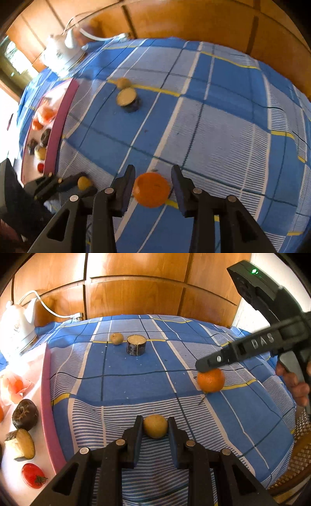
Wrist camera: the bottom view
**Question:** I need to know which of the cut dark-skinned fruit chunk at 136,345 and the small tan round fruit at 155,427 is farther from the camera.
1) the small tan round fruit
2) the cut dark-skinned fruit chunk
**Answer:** 2)

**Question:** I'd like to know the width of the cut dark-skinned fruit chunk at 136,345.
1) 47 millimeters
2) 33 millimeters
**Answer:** 2)

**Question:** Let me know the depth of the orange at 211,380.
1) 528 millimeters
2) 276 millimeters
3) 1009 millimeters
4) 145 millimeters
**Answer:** 4)

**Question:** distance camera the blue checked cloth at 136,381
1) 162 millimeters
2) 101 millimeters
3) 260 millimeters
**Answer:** 1)

